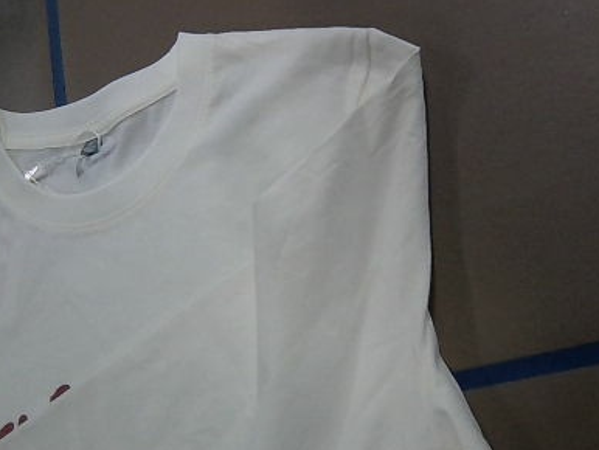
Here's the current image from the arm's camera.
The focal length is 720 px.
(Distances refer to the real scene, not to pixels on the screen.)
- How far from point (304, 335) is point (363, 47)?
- 16.0 cm
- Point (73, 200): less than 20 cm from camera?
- no
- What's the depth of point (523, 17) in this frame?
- 35.7 cm
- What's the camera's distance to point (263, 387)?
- 37.7 cm
